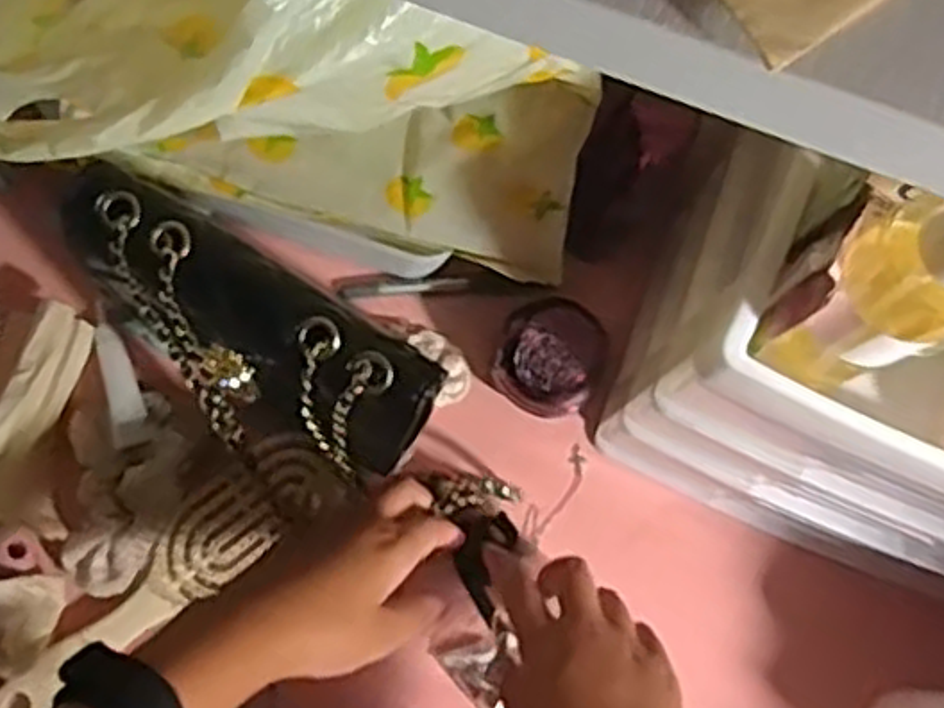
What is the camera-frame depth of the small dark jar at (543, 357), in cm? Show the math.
Edges: (549, 296), (549, 419)
Real span across the line of sight ≈ 7.1 cm
Apparent span = 419 - 296 = 123 px
Focal length ≈ 1040 px
Distance = focal length × real span / apparent span = 1040 × 7.1 / 123 = 60.0 cm
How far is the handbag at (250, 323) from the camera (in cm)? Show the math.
Edges: (58, 207), (418, 438)
Real span across the line of sight ≈ 23.0 cm
Apparent span = √((418 - 58)² + (438 - 207)²) = 428 px
Distance = focal length × real span / apparent span = 1040 × 23.0 / 428 = 55.9 cm
